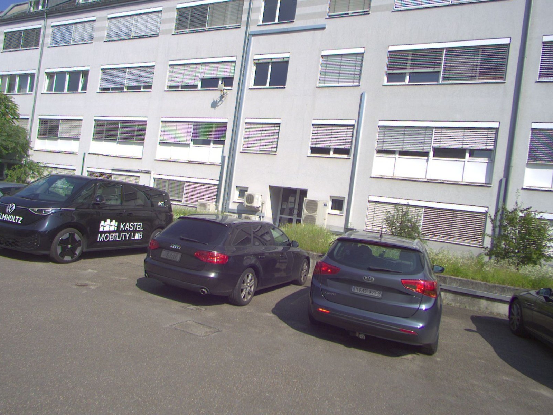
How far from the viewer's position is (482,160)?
43.8 feet

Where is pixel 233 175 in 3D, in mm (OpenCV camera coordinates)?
(-2138, -1492, 16809)

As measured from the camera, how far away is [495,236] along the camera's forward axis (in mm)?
11360

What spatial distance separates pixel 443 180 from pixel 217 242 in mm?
11398

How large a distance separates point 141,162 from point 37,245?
43.8ft

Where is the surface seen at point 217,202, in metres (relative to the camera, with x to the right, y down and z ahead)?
(-3.01, -0.25, 17.20)

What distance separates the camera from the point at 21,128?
2228 centimetres

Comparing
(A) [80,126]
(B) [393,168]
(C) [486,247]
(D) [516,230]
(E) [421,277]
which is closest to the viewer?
(E) [421,277]

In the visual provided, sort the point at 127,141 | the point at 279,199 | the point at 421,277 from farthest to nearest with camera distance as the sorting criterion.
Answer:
the point at 127,141 → the point at 279,199 → the point at 421,277

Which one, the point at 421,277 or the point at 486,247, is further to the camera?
the point at 486,247

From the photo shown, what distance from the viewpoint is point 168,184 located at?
18.4 metres

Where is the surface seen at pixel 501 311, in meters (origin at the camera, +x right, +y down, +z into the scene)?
(5.13, 2.28, 7.99)

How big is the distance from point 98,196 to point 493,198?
43.3 ft

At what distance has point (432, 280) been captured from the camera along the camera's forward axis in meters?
4.26

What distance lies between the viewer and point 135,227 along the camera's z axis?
879 cm

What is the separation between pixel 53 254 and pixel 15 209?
1120 mm

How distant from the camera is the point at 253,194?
15.9 meters

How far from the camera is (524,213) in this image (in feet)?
34.8

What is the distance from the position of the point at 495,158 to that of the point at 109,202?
43.7 feet

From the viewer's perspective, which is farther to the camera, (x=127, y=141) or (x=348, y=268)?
(x=127, y=141)

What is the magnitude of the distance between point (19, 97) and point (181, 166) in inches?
594

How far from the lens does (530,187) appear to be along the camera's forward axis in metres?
12.8

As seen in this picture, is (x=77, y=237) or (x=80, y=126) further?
(x=80, y=126)
